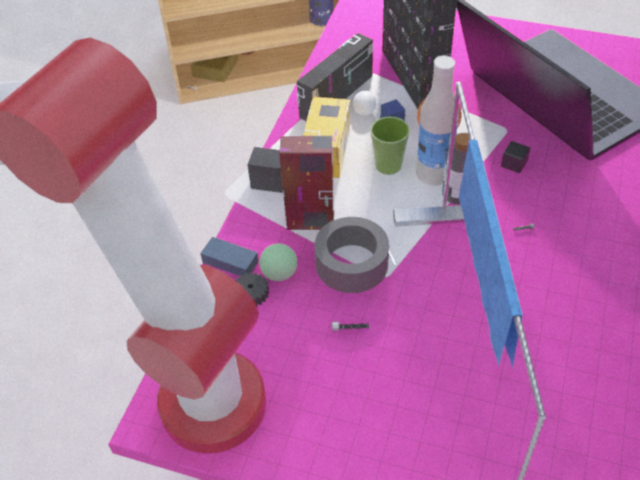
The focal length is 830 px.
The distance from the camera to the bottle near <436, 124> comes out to 1.29 m.
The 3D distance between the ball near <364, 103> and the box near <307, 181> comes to 0.29 m.
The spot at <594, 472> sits 1.05 m from the camera.
